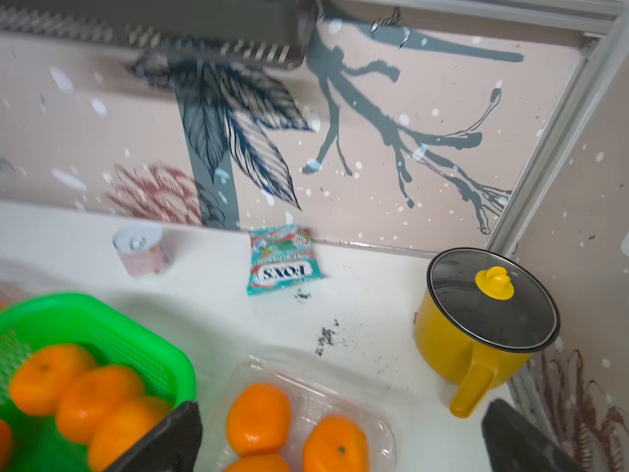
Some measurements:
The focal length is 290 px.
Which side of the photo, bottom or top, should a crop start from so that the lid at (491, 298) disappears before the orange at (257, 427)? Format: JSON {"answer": "top"}
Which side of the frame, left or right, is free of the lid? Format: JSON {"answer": "left"}
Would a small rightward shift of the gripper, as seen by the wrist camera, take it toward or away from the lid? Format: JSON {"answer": "toward"}
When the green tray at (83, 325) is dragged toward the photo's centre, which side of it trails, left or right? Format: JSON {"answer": "left"}
